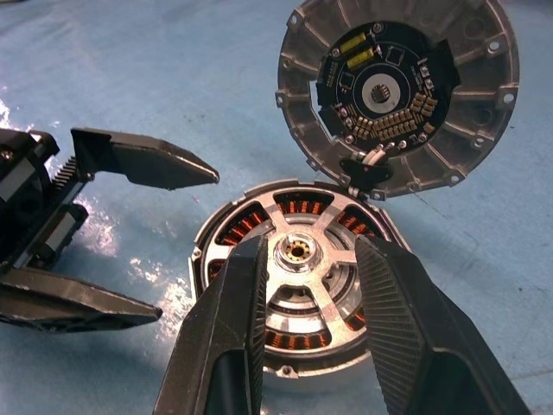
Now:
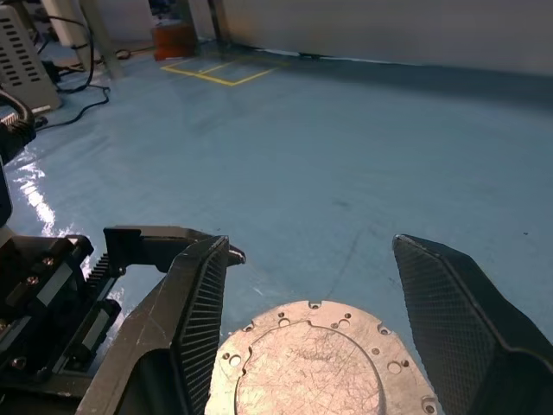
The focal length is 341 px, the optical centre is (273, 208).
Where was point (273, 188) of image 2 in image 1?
[255, 81]
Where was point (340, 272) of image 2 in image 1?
hidden
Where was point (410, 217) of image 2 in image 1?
hidden
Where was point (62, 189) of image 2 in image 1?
[19, 75]
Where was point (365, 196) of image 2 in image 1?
hidden
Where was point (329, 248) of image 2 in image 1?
hidden
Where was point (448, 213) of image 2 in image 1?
hidden
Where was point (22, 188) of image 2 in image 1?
out of view
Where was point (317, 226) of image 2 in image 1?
hidden
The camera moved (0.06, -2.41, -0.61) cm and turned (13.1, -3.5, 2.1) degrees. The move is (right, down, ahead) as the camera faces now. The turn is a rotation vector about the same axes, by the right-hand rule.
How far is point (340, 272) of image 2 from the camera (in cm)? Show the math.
In image 1: hidden, so can't triangulate
Depth by eye ~ 23.6 cm
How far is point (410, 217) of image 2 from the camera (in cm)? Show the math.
In image 1: hidden, so can't triangulate
Depth by eye ~ 27.2 cm
